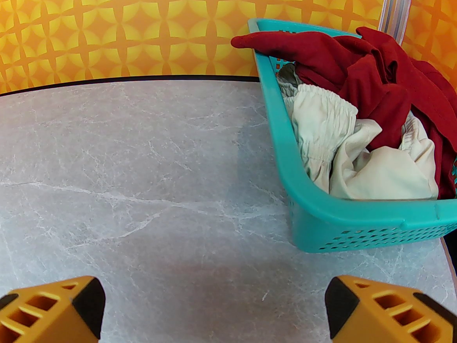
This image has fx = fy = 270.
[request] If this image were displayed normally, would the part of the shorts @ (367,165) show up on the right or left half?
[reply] right
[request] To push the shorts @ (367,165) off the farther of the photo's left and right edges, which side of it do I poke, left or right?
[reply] right
